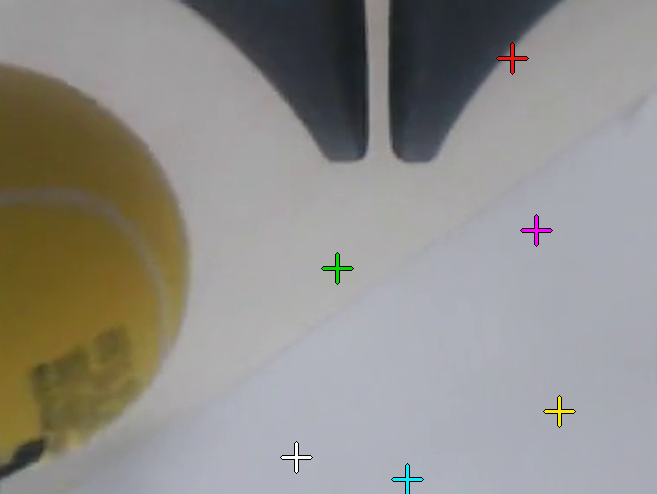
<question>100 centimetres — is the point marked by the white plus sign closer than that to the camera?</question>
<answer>yes</answer>
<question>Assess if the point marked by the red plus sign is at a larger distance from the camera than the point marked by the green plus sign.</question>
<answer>no</answer>
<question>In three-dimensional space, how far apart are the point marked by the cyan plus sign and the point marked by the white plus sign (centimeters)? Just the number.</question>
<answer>13.1</answer>
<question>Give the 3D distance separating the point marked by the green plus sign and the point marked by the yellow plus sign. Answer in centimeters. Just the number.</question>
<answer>21.2</answer>
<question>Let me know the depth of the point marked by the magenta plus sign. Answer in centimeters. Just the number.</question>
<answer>57.6</answer>
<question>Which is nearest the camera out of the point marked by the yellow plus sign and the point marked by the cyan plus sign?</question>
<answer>point marked by the yellow plus sign</answer>
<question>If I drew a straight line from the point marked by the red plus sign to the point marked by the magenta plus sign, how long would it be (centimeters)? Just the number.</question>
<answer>14.1</answer>
